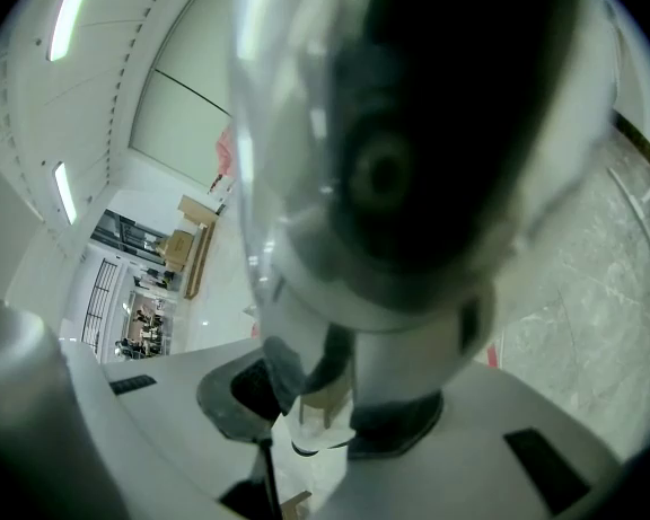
The distance between the lens and the spot at pixel (x=210, y=269) is 2.70 meters.
The spot at pixel (x=210, y=269) and the spot at pixel (x=246, y=325) sit about 1.96 meters from each other.
The depth of the spot at pixel (x=239, y=317) is 1.47 meters.
From the lens, the spot at pixel (x=207, y=202) is about 3.39 meters away.
Measured in 3D, the distance from the spot at pixel (x=220, y=335) to the spot at pixel (x=163, y=270) is 7.07 meters.
